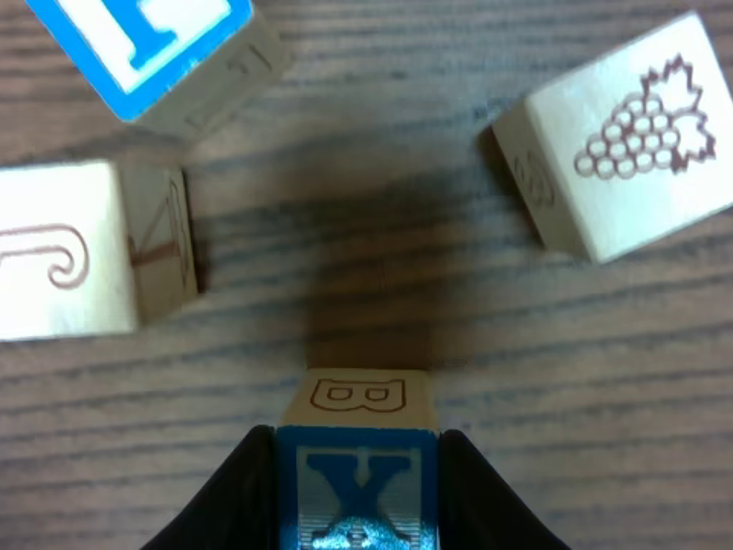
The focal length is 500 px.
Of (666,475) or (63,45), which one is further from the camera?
(666,475)

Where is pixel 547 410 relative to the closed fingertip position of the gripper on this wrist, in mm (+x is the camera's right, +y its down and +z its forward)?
(41, -3, 21)

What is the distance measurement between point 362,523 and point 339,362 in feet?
0.136

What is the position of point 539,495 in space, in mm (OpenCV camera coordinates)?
(42, 53, 119)

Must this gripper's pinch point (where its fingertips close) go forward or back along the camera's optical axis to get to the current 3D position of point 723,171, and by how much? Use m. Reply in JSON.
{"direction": "back", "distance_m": 0.018}

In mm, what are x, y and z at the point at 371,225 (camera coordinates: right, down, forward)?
(1, -11, 112)

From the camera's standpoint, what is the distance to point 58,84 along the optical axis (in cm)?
11.2

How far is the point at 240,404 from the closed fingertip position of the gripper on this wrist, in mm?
41

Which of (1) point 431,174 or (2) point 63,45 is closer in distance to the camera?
(2) point 63,45

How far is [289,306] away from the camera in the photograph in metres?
0.116

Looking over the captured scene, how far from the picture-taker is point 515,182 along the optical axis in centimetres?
10.8

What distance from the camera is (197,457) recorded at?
0.124 meters

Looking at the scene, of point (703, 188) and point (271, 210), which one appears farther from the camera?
point (271, 210)

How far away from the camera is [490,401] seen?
11.6 cm

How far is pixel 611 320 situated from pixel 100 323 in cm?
10.5

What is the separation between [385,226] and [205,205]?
41mm

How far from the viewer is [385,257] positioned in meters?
0.113

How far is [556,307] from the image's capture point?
112 mm

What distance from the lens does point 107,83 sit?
0.266ft

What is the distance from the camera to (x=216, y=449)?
0.123m

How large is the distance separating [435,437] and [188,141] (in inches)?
3.24

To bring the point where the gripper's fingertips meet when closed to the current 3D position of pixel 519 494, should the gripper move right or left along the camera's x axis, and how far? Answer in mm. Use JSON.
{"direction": "right", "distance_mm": 36}

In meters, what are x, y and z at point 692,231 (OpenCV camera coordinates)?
(0.072, -0.010, 0.107)

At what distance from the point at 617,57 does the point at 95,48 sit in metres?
0.083

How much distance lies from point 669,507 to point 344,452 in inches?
3.46
